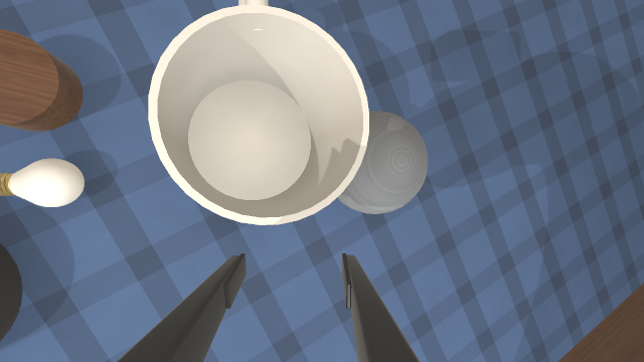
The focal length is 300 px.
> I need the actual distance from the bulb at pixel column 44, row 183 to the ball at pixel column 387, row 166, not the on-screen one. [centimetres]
Around 17.5 centimeters.
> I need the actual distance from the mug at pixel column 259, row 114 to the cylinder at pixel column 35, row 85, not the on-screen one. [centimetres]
Around 11.2 centimeters.
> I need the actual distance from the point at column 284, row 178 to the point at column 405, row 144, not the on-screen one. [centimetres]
Around 8.6 centimeters.
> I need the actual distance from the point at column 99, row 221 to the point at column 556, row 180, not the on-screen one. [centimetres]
Around 38.3 centimeters.
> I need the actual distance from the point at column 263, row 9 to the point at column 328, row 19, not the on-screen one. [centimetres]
Around 11.8 centimeters.
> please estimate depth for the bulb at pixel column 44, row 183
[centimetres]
14.8 centimeters or so.
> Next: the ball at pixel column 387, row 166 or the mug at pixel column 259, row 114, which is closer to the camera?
I'd say the ball.
